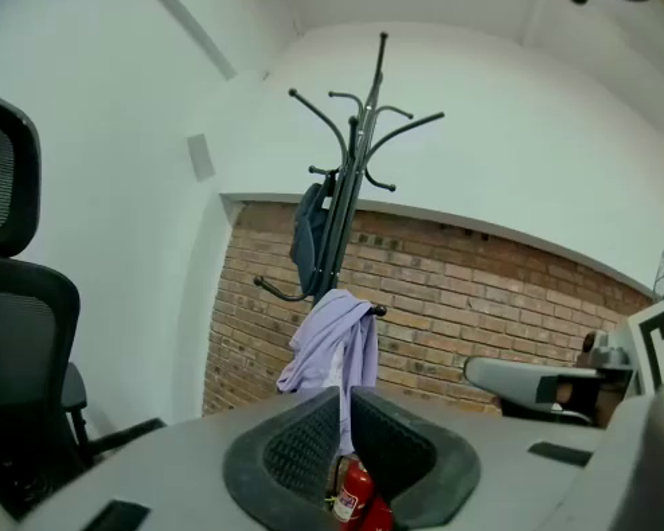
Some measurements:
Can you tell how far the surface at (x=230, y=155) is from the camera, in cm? Depth: 96.5 cm.
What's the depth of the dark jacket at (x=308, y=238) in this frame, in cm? 39.8 cm.
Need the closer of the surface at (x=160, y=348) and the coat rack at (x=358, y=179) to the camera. Looks like the coat rack at (x=358, y=179).
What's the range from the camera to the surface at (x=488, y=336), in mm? The surface at (x=488, y=336) sits about 633 mm away.
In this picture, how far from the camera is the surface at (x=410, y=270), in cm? Depth: 77.3 cm.
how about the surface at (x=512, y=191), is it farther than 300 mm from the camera yes
